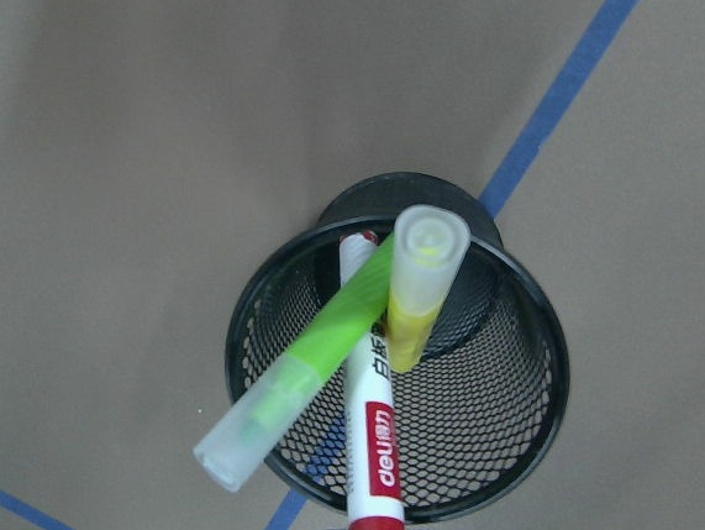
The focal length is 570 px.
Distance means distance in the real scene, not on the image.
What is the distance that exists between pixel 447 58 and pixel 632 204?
0.091m

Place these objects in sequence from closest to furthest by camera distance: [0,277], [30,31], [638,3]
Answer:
[638,3] → [30,31] → [0,277]

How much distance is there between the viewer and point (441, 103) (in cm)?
22.1

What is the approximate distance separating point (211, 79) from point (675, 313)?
8.23 inches

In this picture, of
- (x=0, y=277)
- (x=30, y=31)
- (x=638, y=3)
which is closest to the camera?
(x=638, y=3)

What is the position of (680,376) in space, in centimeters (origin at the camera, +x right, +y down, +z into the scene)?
(13.6, 4.6, 24.2)

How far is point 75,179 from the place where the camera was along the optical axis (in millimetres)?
248

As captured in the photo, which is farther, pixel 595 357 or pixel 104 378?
pixel 104 378

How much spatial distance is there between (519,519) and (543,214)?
145 mm

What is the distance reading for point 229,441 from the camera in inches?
5.12

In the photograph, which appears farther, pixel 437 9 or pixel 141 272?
pixel 141 272

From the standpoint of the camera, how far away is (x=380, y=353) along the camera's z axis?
0.560 feet

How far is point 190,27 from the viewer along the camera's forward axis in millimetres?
223

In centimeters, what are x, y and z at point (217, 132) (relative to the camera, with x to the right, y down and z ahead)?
(-5.6, -5.5, 23.4)

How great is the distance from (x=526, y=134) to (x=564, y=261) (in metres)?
0.054

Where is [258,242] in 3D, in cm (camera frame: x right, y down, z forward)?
(-4.1, -1.0, 24.6)

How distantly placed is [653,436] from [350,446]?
6.42 inches

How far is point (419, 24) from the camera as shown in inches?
8.41

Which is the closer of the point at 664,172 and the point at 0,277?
the point at 664,172

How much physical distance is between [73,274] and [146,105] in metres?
0.087

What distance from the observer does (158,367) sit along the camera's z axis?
27.1 cm

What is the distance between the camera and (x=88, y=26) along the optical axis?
22.8 centimetres

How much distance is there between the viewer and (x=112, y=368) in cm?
27.4
